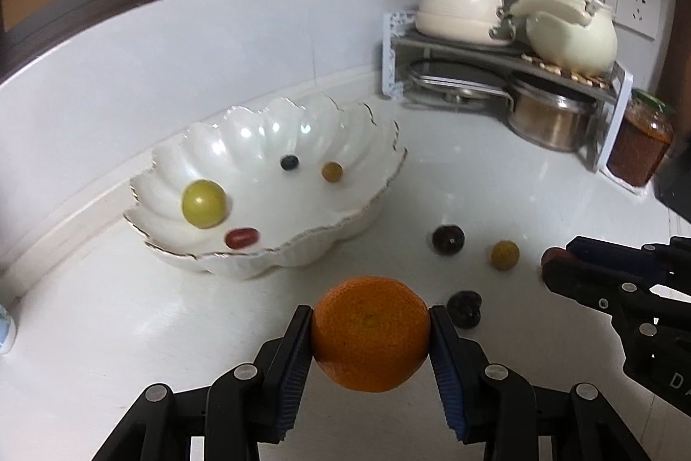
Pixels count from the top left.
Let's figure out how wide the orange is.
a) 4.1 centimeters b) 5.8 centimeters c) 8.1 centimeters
a)
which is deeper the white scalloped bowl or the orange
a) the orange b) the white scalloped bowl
b)
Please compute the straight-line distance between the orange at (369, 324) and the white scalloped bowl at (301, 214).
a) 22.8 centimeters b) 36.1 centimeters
a)
